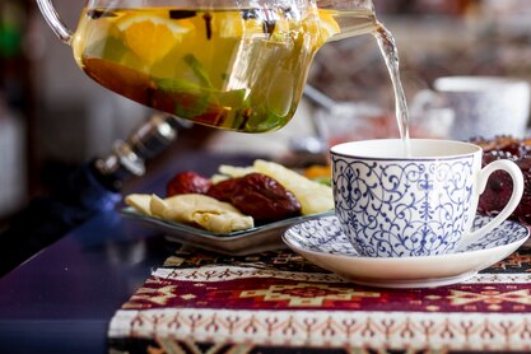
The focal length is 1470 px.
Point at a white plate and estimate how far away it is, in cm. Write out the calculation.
Location: (400, 270)
Edges: (285, 242), (512, 252)
Size in pixels = √((512 − 285)² + (252 − 242)²) = 227 px
Actual size ≈ 13.7 cm
Distance = focal length × actual size / size in pixels = 1470 × 13.7 / 227 = 88.7 cm
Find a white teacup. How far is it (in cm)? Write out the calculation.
Location: (414, 195)
Edges: (335, 195), (521, 195)
Size in pixels = 521 − 335 = 186 px
Actual size ≈ 11.3 cm
Distance = focal length × actual size / size in pixels = 1470 × 11.3 / 186 = 89.3 cm
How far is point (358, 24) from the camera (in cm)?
97.8
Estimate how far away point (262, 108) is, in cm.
94.5
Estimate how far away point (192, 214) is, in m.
0.987
